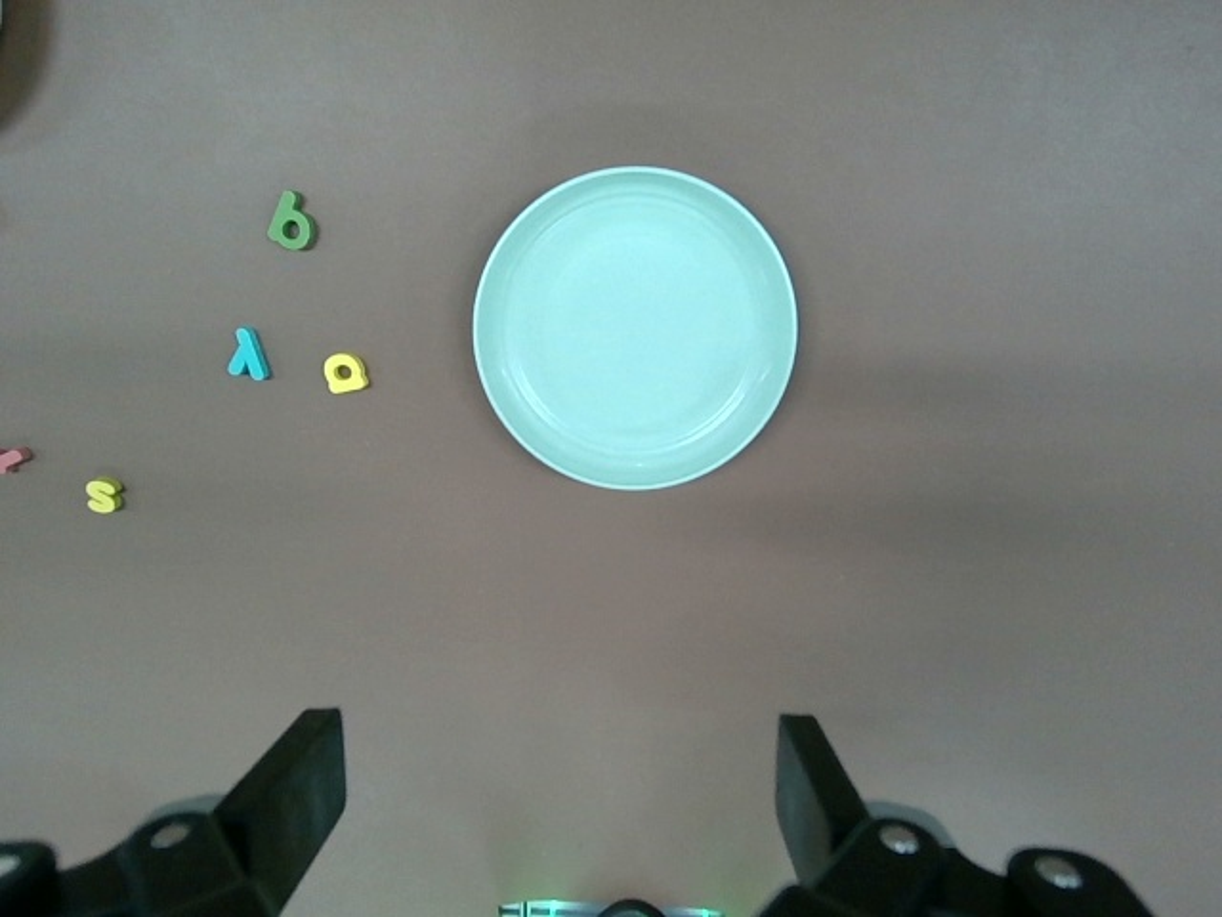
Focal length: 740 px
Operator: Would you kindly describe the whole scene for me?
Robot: The photo looks down on a plain greyish-brown surface with a round, pale mint plate near the middle. Several small, colourful letter-shaped pieces are scattered to the left of it. Two black gripper fingers reach in from the bottom corners.
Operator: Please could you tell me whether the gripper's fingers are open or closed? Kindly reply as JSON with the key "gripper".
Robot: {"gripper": "open"}
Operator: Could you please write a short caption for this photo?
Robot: A pale turquoise plate and a few colourful letter shapes lie on a plain surface in front of a robot gripper.
Operator: Tell me the width of the green plate near 634,325 in the real world. In centimetres, please. Number only.
Robot: 19.8
Operator: How much distance separates the camera from the green plate near 634,325 in centimetres? Number only.
Robot: 47.2
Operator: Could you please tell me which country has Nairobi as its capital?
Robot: Nairobi is the capital of Kenya.
